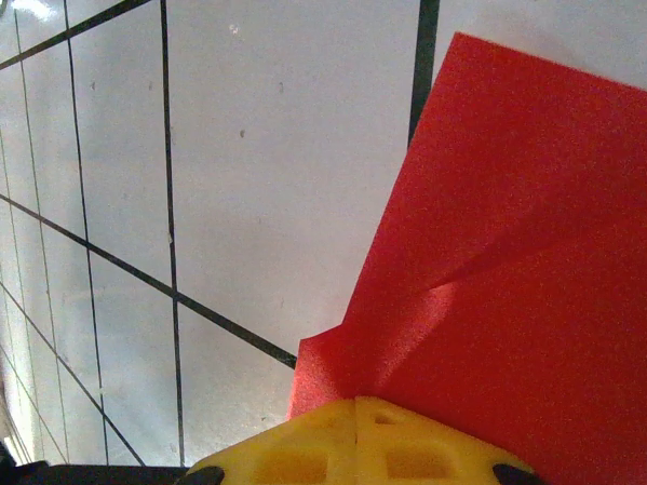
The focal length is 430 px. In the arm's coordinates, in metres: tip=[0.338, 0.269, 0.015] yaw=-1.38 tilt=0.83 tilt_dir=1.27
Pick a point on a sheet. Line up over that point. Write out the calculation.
Sheet: pixel (540, 270)
Going straight down, the gripper lands at: (365, 415)
Error right in the picture: about 0.039 m
Error up in the picture: about 0.036 m
Picture right, in the arm's axes = (cos(yaw), sin(yaw)) = (cos(-1.38), sin(-1.38)) = (0.190, -0.982)
Picture up, in the arm's axes = (-sin(yaw), cos(yaw)) = (0.982, 0.190)
Move = error right * picture right + error up * picture up = 0.039 * (0.190, -0.982) + 0.036 * (0.982, 0.190) = (0.043, -0.031) m
New position = tip + move = (0.338, 0.269) + (0.043, -0.031) = (0.381, 0.238) m
Length of the move = sqrt(0.043^2 + (-0.031)^2) = 0.053 m
Lined up before moving (within 0.02 m)? 0.053 >= 0.02, so no
